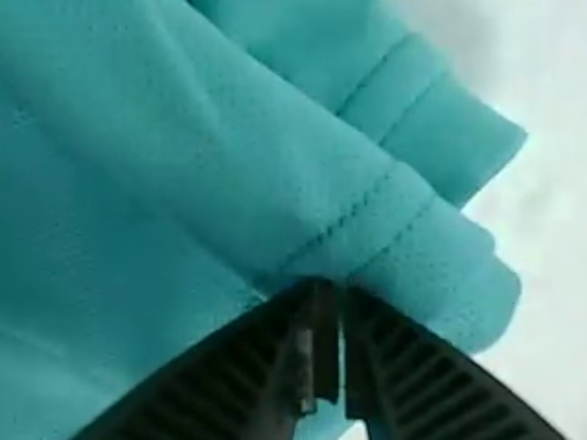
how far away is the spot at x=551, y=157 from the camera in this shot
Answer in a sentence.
The spot at x=551, y=157 appears at a camera distance of 155 mm.
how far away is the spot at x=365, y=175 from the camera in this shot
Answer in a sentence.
The spot at x=365, y=175 appears at a camera distance of 131 mm.
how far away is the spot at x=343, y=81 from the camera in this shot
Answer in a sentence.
The spot at x=343, y=81 appears at a camera distance of 141 mm.
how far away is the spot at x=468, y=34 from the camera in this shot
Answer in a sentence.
The spot at x=468, y=34 appears at a camera distance of 146 mm.
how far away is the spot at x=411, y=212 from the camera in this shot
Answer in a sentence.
The spot at x=411, y=212 appears at a camera distance of 132 mm.
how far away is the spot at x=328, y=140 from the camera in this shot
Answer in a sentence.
The spot at x=328, y=140 appears at a camera distance of 132 mm.
